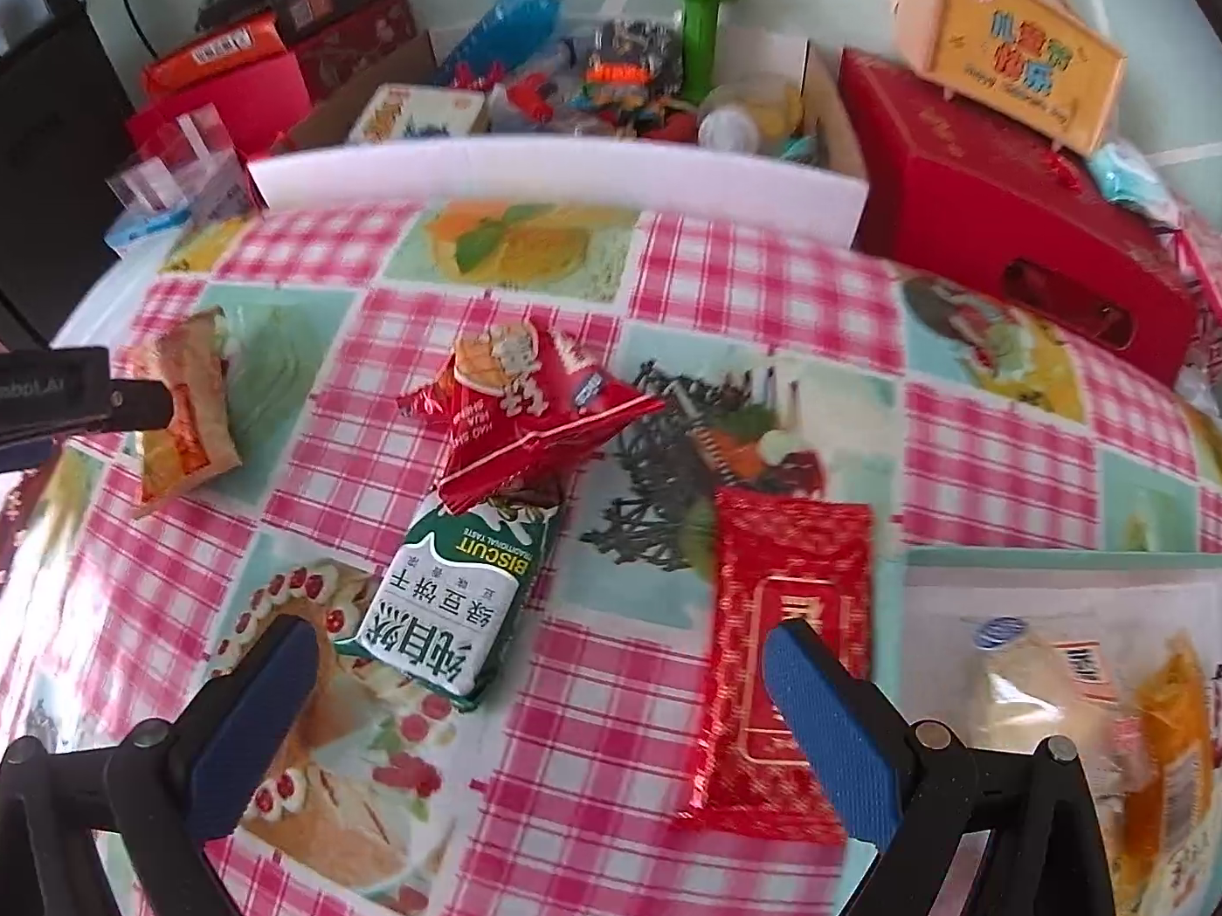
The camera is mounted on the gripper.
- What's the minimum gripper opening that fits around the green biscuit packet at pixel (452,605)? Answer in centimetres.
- roughly 4.2 cm
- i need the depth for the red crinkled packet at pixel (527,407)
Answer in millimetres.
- Somewhere near 160 mm.
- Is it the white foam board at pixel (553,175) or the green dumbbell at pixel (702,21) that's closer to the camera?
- I'd say the white foam board.
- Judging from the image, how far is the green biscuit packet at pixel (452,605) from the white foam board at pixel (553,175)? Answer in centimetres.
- Somewhere around 23.2 cm.
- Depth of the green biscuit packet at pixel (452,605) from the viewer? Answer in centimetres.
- It's about 15.3 cm away.
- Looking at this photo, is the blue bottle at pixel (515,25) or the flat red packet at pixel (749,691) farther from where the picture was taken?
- I think the blue bottle.
